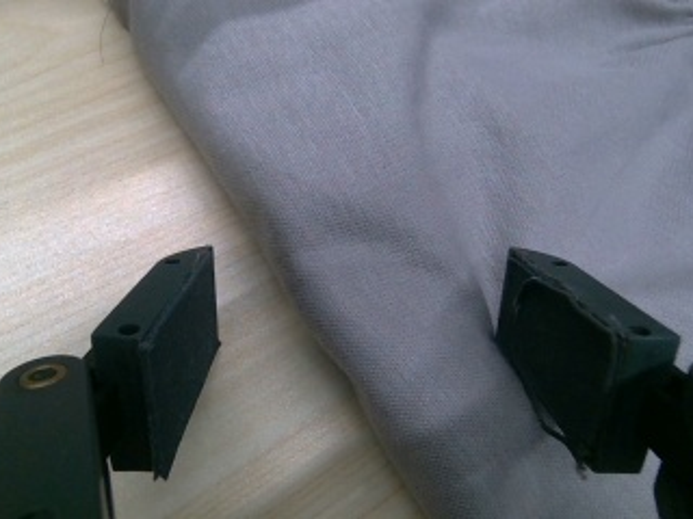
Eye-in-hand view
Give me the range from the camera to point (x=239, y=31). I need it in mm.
About 119mm
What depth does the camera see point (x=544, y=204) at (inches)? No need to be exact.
About 5in
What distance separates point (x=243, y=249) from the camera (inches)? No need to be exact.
About 5in
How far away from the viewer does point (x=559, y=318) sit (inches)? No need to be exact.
About 3in
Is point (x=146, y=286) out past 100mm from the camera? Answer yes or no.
No
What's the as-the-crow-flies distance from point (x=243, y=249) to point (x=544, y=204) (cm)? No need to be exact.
About 8cm
